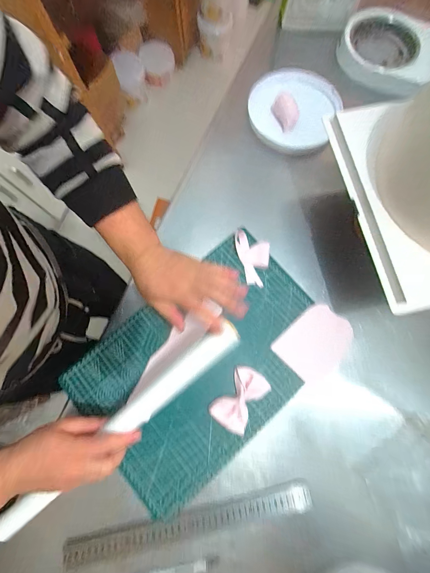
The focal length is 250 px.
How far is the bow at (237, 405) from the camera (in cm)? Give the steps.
Edge pixels: (256, 371), (223, 427)
Real size ≈ 11.2 cm
Apparent size = sqrt((256 - 223)^2 + (427 - 371)^2) = 65 px
Distance from the camera = focal length * real size / apparent size = 250 * 11.2 / 65 = 43.1 cm
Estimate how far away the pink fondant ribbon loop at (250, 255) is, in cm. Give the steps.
Edge pixels: (237, 230), (262, 287)
Real size ≈ 12.1 cm
Apparent size = sqrt((262 - 237)^2 + (287 - 230)^2) = 62 px
Distance from the camera = focal length * real size / apparent size = 250 * 12.1 / 62 = 48.8 cm
